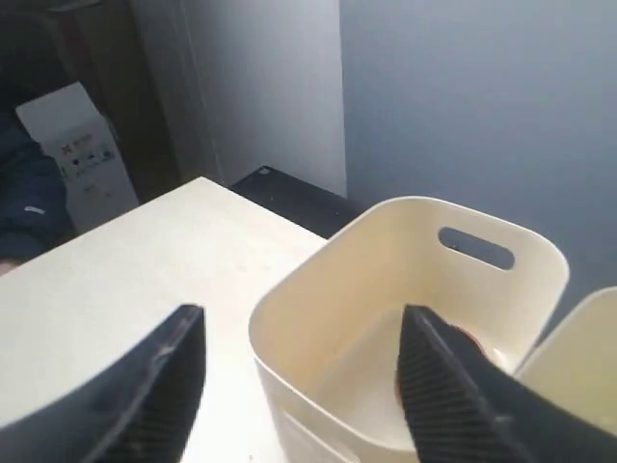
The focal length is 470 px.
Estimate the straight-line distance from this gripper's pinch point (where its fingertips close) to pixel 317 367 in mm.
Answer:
362

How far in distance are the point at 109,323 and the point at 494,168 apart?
0.61 metres

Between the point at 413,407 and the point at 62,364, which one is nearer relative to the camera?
the point at 413,407

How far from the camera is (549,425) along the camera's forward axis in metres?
0.07

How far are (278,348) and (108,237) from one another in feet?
1.43

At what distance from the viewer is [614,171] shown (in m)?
0.64

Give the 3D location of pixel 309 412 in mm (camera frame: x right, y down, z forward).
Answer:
(2, 131, 310)

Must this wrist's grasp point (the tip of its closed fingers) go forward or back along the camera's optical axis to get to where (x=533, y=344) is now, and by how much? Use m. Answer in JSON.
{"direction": "forward", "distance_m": 0.199}

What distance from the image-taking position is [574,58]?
610mm

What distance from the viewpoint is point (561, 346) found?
13.04 inches

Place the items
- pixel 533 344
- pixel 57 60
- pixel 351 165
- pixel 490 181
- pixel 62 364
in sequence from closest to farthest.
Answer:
pixel 533 344, pixel 62 364, pixel 490 181, pixel 351 165, pixel 57 60

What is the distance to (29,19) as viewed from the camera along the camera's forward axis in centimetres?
149.3

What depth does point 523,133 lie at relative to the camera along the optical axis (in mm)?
708

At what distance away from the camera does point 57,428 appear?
0.216 ft

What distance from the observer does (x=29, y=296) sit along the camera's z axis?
0.63 meters

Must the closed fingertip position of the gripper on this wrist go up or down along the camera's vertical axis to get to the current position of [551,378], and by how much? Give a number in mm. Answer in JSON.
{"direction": "down", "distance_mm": 85}

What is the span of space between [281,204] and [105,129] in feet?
2.30

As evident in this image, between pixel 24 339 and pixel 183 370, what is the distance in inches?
22.63

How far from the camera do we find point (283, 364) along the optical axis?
0.41m

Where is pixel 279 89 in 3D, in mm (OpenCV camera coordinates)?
(-69, -301, 1172)

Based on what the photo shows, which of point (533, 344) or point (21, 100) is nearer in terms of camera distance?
point (533, 344)

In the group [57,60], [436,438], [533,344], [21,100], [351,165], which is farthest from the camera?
[57,60]

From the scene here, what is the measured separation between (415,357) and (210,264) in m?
0.57

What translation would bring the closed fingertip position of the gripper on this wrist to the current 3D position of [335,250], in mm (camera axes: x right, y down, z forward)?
(26, 4, 316)

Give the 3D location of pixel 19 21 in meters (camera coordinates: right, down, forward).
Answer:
(-0.901, -0.595, 1.502)

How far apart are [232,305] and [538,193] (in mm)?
492
